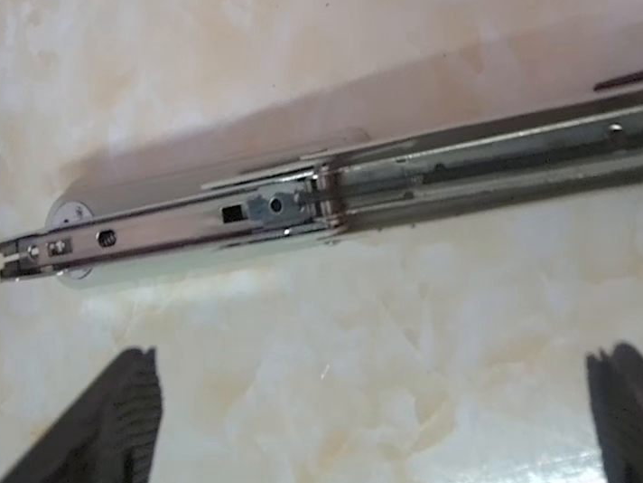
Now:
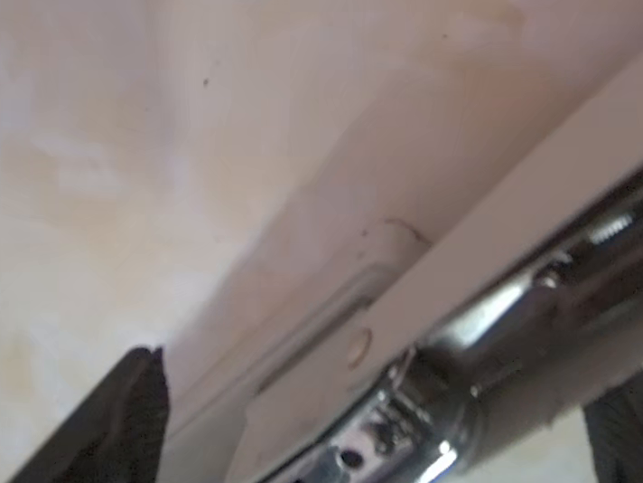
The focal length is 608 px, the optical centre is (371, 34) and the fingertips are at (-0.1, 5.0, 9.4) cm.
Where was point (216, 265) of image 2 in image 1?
[263, 99]
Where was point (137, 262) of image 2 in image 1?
[225, 71]
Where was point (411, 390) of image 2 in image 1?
[323, 185]
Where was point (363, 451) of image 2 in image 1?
[283, 204]
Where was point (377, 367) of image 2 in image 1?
[311, 159]
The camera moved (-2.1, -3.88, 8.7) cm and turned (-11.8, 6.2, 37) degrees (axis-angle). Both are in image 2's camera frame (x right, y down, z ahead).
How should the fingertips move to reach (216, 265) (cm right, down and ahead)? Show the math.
Match in image 1: (263, 99)
Lens distortion: small
Without the rotation = (263, 99) rotated by (11.8, -6.2, -37) degrees = (222, 55)
Parallax in y = 55 − 265 = -210 px
Pixels from centre = 55 − 34 = 21 px
Depth = (focal length × move down − pixels from centre × move ahead) ÷ parallax = (608 × (-3.88) − 21 × 8.7) ÷ (-210) = (-2359.04 − 182.7) ÷ (-210) = -2541.74 ÷ (-210) = 12.1 cm
Right of the camera ≈ -3.1 cm
Down from the camera ≈ 4.3 cm
From the fingertips = (right, down, depth) − fingertips = (-3.1, 4.3, 12.1) − (-0.1, 5.0, 9.4) = (-3.0, -0.7, 2.7) cm
Between the fingers? no
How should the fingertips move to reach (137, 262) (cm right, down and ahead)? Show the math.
Match in image 1: (225, 71)
Lens distortion: small
Without the rotation = (225, 71) rotated by (11.8, -6.2, -37) degrees = (173, 57)
Parallax in y = 57 − 262 = -205 px
Pixels from centre = 57 − 34 = 23 px
Depth = (focal length × move down − pixels from centre × move ahead) ÷ parallax = (608 × (-3.88) − 23 × 8.7) ÷ (-205) = (-2359.04 − 200.1) ÷ (-205) = -2559.14 ÷ (-205) = 12.5 cm
Right of the camera ≈ -4.8 cm
Down from the camera ≈ 4.4 cm
From the fingertips = (right, down, depth) − fingertips = (-4.8, 4.4, 12.5) − (-0.1, 5.0, 9.4) = (-4.7, -0.6, 3.1) cm
Between the fingers? no
